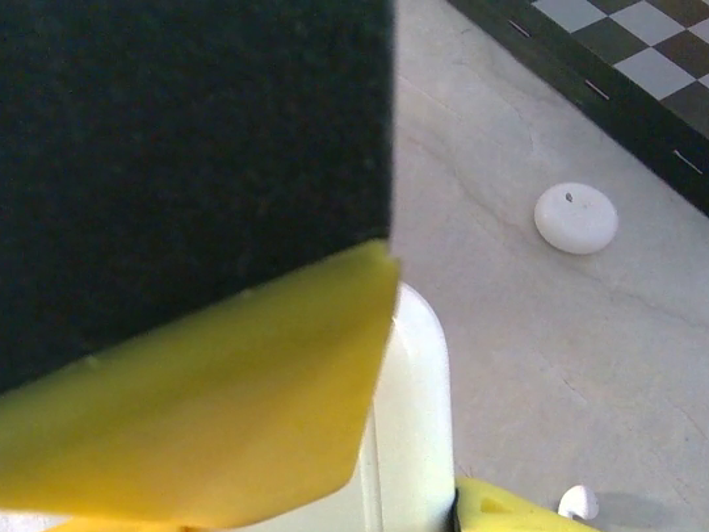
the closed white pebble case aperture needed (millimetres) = 50
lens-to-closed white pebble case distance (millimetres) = 312
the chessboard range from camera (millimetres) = 350
